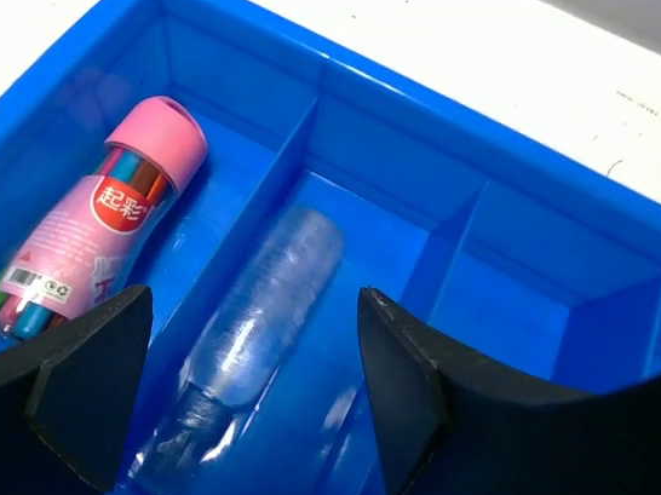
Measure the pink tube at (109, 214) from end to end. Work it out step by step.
Actual size ~ 12.0 cm
Edge pixels: (12, 337), (189, 115)
Apparent size = sqrt((189 - 12)**2 + (337 - 115)**2) = 284 px
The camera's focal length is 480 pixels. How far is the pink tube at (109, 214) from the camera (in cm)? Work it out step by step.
Distance = focal length * actual size / apparent size = 480 * 12.0 / 284 = 20.3 cm
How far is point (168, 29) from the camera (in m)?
0.22
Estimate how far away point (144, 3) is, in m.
0.20
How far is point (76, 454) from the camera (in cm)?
9.5
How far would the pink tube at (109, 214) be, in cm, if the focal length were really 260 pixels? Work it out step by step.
Distance = focal length * actual size / apparent size = 260 * 12.0 / 284 = 11.0 cm
